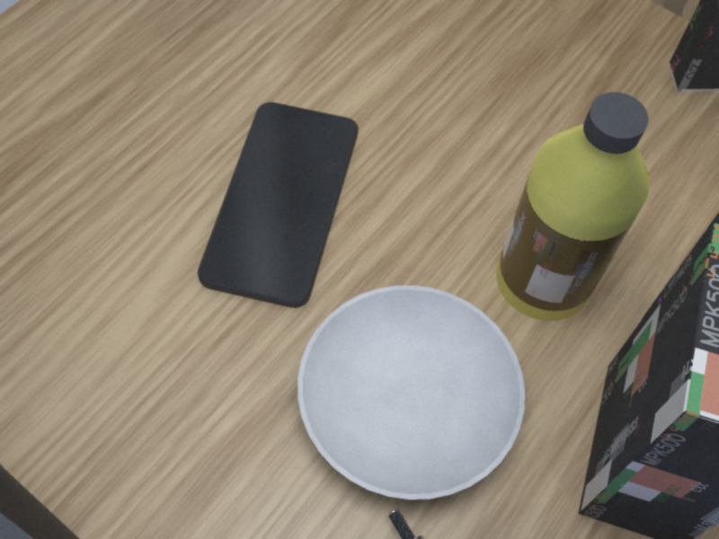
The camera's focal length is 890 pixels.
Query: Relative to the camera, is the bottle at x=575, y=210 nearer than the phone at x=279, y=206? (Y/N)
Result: Y
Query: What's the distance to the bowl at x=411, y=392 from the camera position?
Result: Roughly 55.8 cm.
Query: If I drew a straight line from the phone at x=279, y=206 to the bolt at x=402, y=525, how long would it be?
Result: Looks like 23.2 cm.
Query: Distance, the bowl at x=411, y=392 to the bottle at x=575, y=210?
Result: My estimate is 15.7 cm.
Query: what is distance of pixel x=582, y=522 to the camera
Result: Roughly 52.7 cm from the viewpoint.
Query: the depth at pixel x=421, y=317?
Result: It's about 57.4 cm away.
